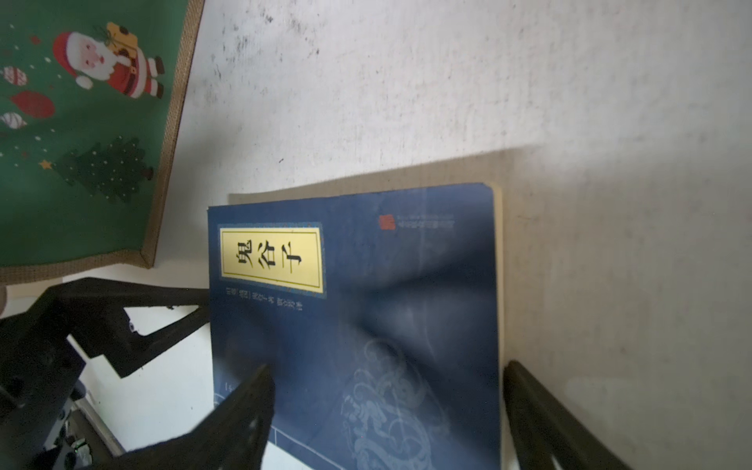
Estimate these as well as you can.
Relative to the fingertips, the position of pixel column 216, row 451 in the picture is lower.
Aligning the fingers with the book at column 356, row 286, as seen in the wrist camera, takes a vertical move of 1.0cm up.
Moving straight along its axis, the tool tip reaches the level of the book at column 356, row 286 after 3.8cm.
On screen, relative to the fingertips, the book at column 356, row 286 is higher.
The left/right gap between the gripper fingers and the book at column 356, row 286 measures 1.3cm to the left.
